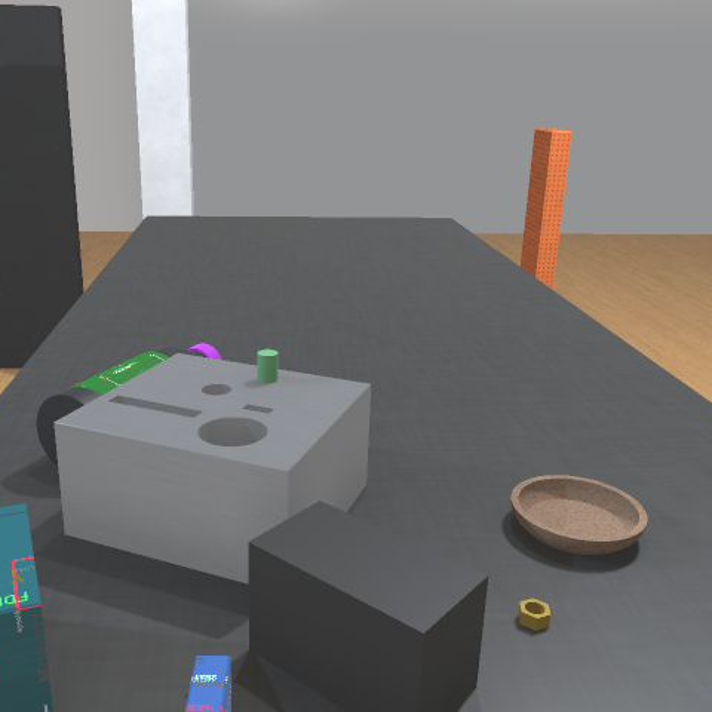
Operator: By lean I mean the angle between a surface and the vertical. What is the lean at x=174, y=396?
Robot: Roughly 90°
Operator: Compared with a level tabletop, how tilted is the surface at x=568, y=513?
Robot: Roughly 0°
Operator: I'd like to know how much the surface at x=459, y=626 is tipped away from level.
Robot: Roughly 90°
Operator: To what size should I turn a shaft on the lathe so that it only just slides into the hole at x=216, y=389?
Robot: Roughly 0.7 inches
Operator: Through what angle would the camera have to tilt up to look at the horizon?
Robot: Roughly 19°
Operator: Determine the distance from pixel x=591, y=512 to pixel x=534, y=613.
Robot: Roughly 4.1 inches
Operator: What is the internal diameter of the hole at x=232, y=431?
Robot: Roughly 1.4 inches
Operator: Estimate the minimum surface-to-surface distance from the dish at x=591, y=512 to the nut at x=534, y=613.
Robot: Roughly 1.9 inches
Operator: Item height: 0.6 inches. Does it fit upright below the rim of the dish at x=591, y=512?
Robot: No
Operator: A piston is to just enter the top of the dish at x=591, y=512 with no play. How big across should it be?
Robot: Roughly 2.5 inches
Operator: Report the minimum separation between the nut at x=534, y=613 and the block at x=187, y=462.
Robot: Roughly 4.1 inches
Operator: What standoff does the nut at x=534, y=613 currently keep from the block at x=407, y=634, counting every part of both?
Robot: Roughly 1.9 inches
